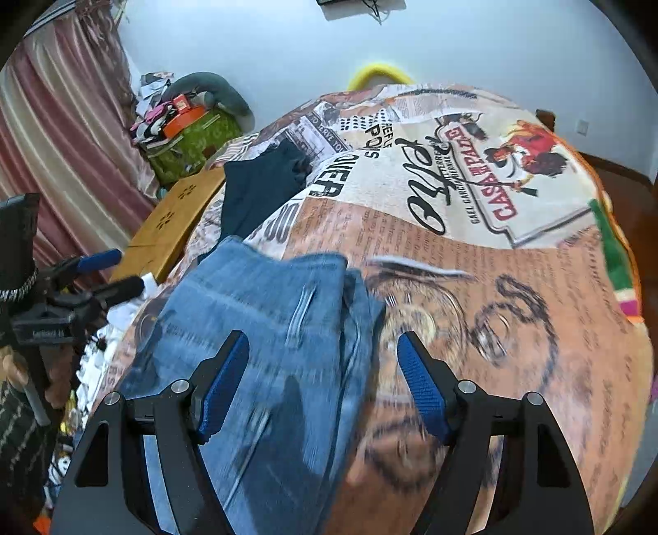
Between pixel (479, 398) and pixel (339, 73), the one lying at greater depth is pixel (339, 73).
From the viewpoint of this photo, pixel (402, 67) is 95.1 centimetres away.
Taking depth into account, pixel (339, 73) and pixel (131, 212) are 155.6 centimetres apart.
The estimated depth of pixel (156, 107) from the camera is 113.7 centimetres.
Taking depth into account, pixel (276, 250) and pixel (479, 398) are 27.8 centimetres apart.
